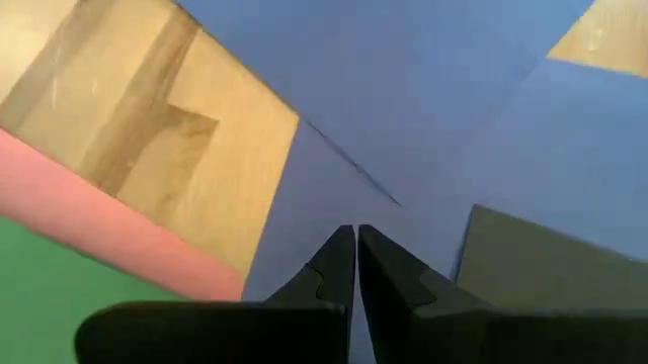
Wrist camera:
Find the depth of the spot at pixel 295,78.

From the lens, the spot at pixel 295,78 is about 0.133 m away.

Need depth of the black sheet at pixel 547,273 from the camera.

The depth of the black sheet at pixel 547,273 is 0.113 m.

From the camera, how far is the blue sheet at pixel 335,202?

The blue sheet at pixel 335,202 lies at roughly 0.120 m from the camera.

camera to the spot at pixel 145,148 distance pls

Seen from the camera, the spot at pixel 145,148 lies at a depth of 0.125 m.

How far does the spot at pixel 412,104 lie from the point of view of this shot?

The distance from the camera to the spot at pixel 412,104 is 0.130 m.

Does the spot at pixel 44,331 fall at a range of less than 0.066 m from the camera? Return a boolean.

False

